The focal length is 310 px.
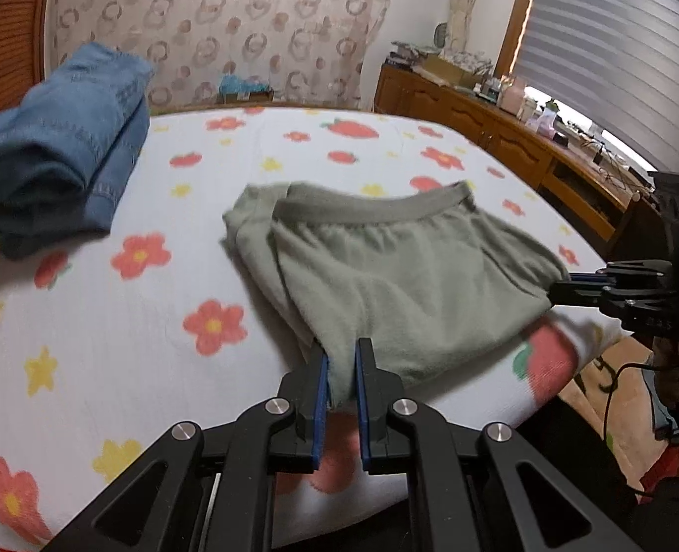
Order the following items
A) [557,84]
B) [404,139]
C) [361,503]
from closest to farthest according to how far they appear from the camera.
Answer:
1. [361,503]
2. [404,139]
3. [557,84]

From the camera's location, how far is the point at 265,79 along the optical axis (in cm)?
170.5

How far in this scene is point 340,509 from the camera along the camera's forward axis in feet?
0.332

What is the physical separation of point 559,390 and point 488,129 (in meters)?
1.576

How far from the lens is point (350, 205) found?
0.617 ft

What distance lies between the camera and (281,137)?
0.343m

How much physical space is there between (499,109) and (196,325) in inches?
74.79

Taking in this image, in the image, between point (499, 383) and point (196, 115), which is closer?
point (499, 383)

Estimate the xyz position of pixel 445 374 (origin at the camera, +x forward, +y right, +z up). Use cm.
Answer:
(15.9, 5.9, -5.5)

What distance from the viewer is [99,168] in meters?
0.180

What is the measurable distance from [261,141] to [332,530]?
358mm

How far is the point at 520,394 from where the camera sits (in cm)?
15.5

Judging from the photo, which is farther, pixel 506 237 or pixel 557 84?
pixel 557 84

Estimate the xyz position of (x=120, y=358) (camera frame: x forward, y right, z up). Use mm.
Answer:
(124, -112, -42)

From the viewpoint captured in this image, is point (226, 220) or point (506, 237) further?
point (506, 237)

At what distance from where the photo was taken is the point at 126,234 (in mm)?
184

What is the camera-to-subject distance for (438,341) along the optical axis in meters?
0.145

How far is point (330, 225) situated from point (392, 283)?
0.167 ft

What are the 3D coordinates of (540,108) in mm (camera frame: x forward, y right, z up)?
(1305, 1167, 971)

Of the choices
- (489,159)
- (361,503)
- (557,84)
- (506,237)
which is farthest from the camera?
(557,84)

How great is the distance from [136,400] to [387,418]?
116 mm

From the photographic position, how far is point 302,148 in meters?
0.329

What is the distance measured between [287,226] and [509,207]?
309 mm
